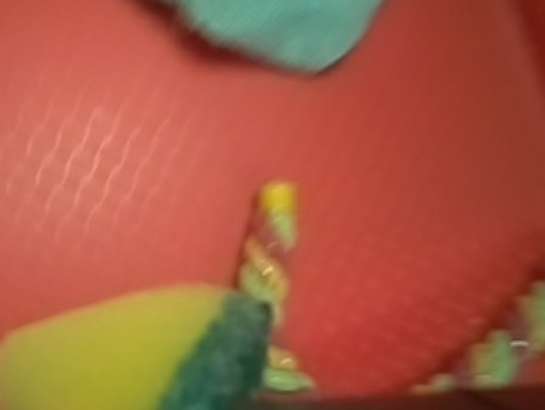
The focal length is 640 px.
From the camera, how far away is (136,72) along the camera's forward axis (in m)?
0.249

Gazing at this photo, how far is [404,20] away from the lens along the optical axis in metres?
0.285

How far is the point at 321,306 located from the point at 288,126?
73 millimetres

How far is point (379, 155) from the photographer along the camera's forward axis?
0.899ft

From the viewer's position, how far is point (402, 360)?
0.263 m

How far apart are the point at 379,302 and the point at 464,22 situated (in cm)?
12.6

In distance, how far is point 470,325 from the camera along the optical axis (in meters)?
0.274

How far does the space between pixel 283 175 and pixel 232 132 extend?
0.026m

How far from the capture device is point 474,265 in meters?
0.279

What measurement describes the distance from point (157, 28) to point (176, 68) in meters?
0.018

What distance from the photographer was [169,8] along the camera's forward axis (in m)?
0.256

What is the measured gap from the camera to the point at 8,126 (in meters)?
0.232

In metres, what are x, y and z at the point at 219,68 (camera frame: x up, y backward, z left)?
(0.054, -0.259, 0.021)

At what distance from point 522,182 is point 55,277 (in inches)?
7.81

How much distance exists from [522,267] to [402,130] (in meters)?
0.076

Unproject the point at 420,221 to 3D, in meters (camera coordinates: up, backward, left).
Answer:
(-0.007, -0.275, -0.060)

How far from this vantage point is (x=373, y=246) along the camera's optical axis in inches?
10.53

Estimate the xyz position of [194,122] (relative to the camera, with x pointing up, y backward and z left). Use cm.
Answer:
(3.2, -25.3, 3.0)
